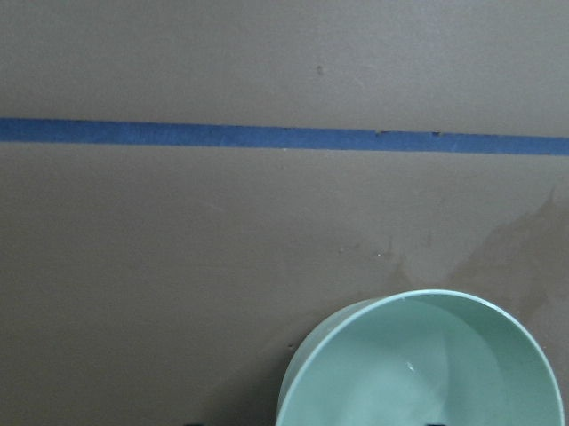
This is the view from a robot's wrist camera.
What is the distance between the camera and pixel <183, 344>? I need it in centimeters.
17.6
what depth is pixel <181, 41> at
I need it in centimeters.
18.0
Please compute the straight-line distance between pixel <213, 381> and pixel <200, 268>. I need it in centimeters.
4.9
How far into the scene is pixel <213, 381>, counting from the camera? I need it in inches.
7.0
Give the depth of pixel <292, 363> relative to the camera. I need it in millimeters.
181
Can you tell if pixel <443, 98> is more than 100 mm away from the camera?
yes
